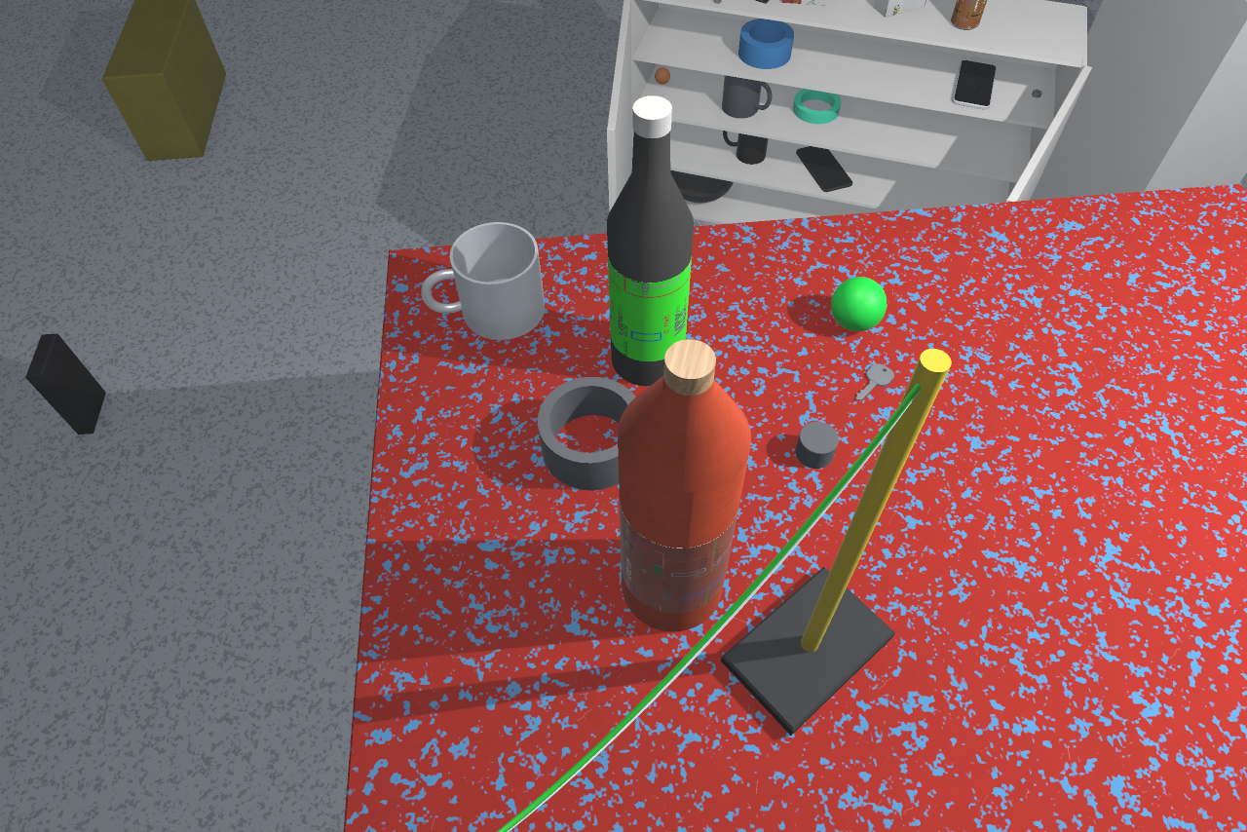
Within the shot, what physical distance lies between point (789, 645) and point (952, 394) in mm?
331

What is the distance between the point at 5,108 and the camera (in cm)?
269.0

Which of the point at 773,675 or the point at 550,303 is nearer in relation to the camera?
the point at 773,675

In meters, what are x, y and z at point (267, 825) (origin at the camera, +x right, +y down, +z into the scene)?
(-0.611, 0.703, 1.500)

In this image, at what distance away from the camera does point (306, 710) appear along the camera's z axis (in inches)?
63.49

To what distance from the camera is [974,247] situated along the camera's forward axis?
1001 mm

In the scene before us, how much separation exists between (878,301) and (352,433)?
4.592 feet

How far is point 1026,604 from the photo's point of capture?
75.0 centimetres

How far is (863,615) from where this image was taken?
2.395 feet

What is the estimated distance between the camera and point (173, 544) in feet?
5.954

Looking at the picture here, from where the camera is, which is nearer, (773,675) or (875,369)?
(773,675)

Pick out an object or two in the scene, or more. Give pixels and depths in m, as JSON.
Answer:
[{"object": "bottle", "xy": [648, 252], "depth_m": 0.739}]

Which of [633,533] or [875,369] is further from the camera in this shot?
[875,369]

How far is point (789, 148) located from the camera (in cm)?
210.3

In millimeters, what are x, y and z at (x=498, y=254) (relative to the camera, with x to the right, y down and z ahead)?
(-135, -174, 945)

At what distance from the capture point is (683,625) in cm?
73.0

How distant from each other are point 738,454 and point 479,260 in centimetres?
48.8

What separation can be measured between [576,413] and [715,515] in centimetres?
30.4
